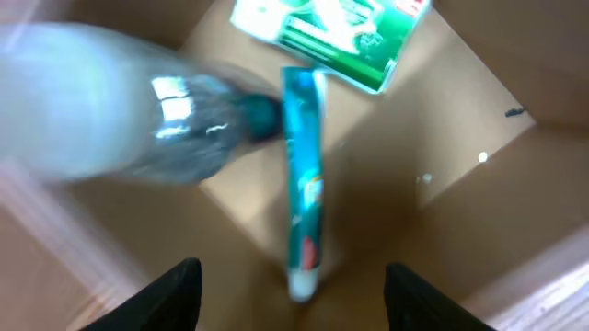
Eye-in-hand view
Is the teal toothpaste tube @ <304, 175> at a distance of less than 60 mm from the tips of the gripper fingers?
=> No.
